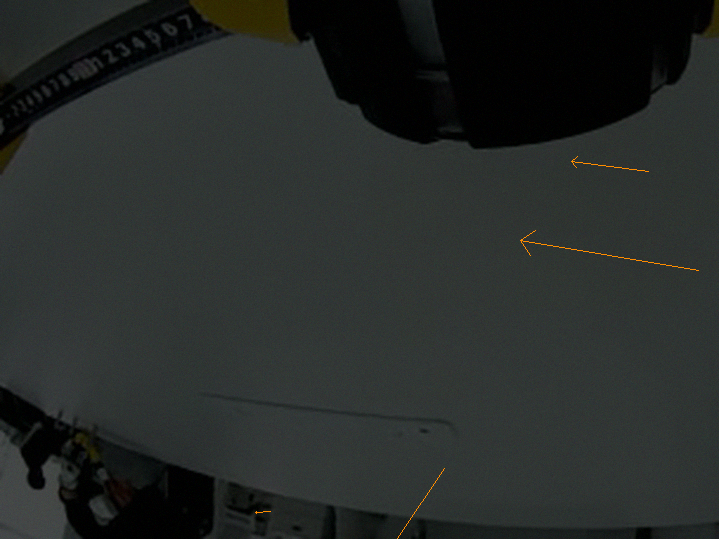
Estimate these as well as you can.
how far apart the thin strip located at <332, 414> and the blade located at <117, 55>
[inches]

16.0 inches.

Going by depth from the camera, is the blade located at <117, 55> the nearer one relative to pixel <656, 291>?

Yes.

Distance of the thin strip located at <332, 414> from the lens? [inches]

19.9 inches.

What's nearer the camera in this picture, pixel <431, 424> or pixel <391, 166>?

Pixel <391, 166>.

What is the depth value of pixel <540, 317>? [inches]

10.9 inches.

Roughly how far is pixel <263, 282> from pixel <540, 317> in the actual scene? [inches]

6.9 inches.

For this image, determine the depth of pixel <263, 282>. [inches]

12.8 inches.

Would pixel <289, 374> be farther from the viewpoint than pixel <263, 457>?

No.

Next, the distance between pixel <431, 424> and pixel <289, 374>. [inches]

5.6 inches.

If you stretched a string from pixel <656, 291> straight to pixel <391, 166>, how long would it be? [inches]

6.0 inches.

